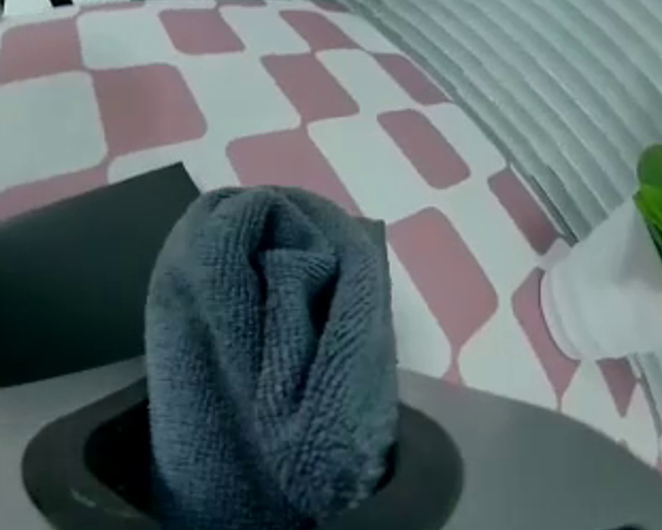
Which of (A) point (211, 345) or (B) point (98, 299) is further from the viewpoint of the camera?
(B) point (98, 299)

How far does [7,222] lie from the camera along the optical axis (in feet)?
0.310

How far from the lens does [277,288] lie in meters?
0.072

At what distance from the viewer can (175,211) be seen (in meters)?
0.135

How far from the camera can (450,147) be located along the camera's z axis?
28.4 centimetres

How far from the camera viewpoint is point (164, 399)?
0.205ft

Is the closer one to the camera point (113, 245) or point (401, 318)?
point (113, 245)

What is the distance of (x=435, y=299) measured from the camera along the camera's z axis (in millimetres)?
202

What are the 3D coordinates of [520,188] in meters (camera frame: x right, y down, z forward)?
(0.193, -0.067, 0.311)

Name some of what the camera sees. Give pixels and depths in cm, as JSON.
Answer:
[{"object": "grey cloth", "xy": [267, 320], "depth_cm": 7.0}]

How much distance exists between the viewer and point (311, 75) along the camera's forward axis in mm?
246

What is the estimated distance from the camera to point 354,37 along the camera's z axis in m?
0.313

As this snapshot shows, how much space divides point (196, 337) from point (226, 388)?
0.042ft

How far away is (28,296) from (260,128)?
16.6cm

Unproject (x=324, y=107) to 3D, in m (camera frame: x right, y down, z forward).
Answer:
(-0.001, -0.122, 0.233)

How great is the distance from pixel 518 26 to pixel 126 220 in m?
0.399

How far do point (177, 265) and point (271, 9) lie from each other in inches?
13.57

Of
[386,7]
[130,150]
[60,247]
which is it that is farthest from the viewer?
[386,7]
